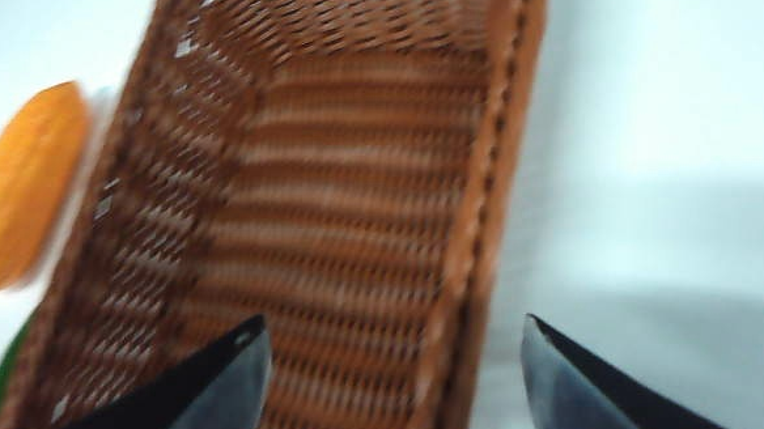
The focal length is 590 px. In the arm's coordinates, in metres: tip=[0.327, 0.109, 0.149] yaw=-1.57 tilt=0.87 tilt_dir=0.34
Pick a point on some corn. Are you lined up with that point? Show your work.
Corn: pixel (21, 185)
Going straight down, the gripper lands at: (478, 399)
Error right in the image: about -0.253 m
Error up in the image: about 0.126 m
Image right, in the arm's axes = (cos(yaw), sin(yaw)) = (cos(-1.57), sin(-1.57)) = (0.001, -1.000)
Image up, in the arm's axes = (-sin(yaw), cos(yaw)) = (1.000, 0.001)
Move = error right * image right + error up * image up = -0.253 * (0.001, -1.000) + 0.126 * (1.000, 0.001) = (0.126, 0.253) m
Target = tip + move = (0.327, 0.109) + (0.126, 0.253) = (0.453, 0.362) m
Distance to move = sqrt(0.126^2 + 0.253^2) = 0.283 m
Lined up (within 0.02 m)? 0.283 >= 0.02, so no
